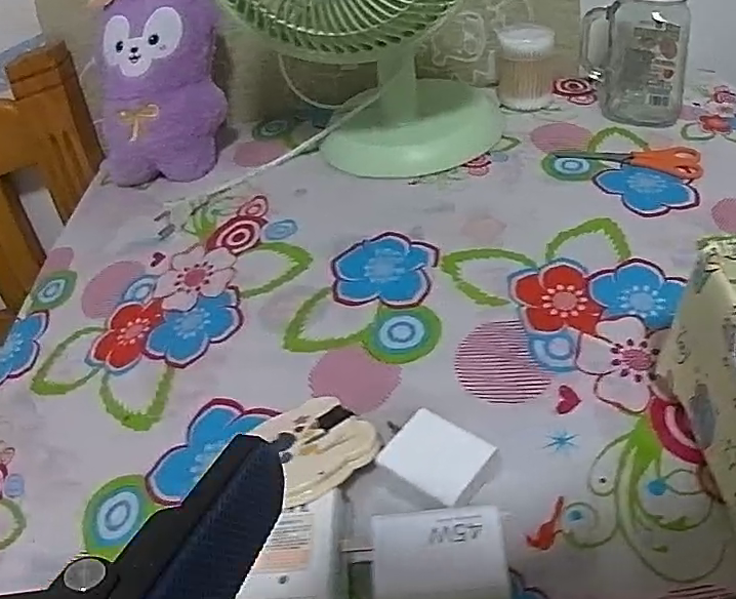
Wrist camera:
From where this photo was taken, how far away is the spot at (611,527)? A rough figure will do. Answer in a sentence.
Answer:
The spot at (611,527) appears at a camera distance of 26 centimeters.
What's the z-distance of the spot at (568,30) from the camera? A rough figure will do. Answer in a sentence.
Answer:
The distance from the camera to the spot at (568,30) comes out to 61 centimeters.
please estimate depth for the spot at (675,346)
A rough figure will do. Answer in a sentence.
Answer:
Looking through the camera, the spot at (675,346) is about 28 centimeters away.
